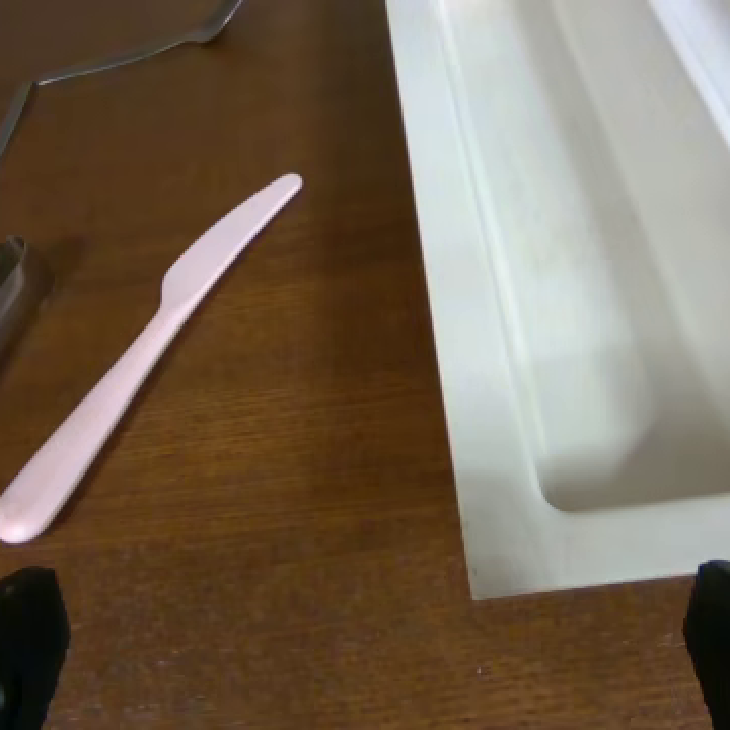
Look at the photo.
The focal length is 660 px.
<question>how far sideways is the pink knife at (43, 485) from the tool tip
Use millimetres. Answer in a sentence.</question>
<answer>The sideways correction needed to align the end effector with the pink knife is 112 mm to the left.</answer>
<question>how far till the fingertips are even with the pink knife
Use millimetres. Answer in a sentence.</question>
<answer>Looking down the gripper's axis, the fingertips are behind the pink knife by 108 mm.</answer>
